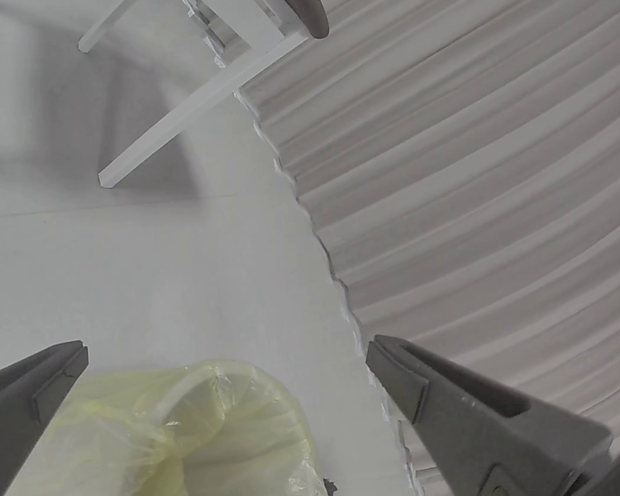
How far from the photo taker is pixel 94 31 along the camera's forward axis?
1.465 ft

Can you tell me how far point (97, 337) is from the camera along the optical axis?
14.19 inches

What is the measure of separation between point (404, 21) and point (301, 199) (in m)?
0.975

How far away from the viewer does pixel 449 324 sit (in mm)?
1365

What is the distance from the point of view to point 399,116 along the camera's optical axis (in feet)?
4.308

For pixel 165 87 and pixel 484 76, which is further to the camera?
pixel 484 76

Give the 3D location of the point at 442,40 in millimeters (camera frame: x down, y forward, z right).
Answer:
(-889, 1213, 662)

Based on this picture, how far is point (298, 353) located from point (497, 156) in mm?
1129

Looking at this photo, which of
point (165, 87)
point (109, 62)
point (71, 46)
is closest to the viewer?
point (71, 46)

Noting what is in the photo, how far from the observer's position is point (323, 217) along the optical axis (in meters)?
1.479

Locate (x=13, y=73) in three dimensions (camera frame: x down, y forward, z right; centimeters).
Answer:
(-28.7, 30.3, -48.7)

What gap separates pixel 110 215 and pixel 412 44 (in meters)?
1.411

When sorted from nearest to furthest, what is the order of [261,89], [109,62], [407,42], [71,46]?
[71,46] → [109,62] → [407,42] → [261,89]

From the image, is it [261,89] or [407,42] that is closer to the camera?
[407,42]

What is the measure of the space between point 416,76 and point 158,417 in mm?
1496

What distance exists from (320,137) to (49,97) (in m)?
1.177

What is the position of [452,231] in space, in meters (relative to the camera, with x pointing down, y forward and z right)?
(-0.056, 1.334, 0.616)

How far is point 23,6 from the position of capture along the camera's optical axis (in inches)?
12.88

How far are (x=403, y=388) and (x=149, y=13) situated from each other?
1349mm

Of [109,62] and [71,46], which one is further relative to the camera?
[109,62]

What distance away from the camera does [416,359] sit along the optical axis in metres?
0.087

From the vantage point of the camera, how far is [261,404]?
1.002 feet

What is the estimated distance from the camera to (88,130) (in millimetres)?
446
